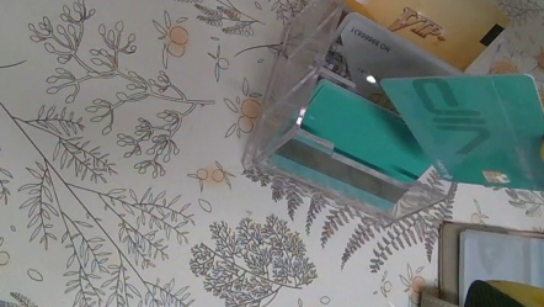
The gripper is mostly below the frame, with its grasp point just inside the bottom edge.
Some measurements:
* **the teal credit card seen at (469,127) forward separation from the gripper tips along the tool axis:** 10.9 cm
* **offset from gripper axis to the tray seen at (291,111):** 3.3 cm to the right and 2.5 cm down
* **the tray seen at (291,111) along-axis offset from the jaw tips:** 15.1 cm
